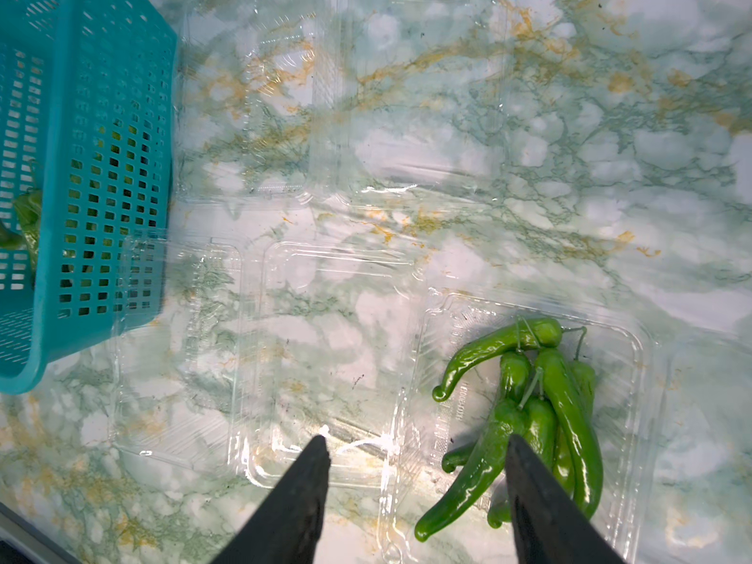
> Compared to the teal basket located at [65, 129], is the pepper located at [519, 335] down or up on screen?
down
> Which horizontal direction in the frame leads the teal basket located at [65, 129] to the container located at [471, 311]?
right
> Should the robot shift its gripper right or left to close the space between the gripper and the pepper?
right
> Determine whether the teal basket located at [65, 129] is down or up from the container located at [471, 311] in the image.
up
